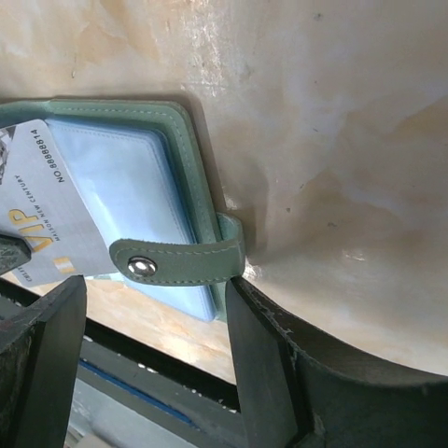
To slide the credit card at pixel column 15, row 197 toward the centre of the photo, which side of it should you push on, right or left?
Left.
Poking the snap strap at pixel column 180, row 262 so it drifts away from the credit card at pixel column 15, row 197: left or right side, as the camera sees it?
Left.
